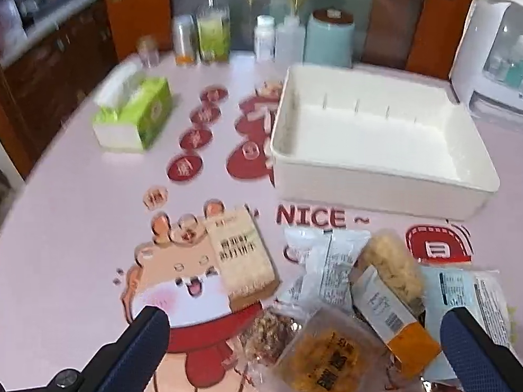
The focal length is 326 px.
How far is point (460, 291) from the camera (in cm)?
34.0
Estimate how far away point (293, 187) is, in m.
0.424
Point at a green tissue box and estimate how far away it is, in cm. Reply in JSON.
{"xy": [135, 114], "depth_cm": 44.4}
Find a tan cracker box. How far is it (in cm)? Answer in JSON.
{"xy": [240, 258], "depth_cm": 37.4}
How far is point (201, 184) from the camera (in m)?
0.455
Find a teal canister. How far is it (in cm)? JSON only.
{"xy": [329, 37], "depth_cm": 59.3}
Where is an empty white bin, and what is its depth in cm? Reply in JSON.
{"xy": [378, 135], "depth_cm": 55.6}
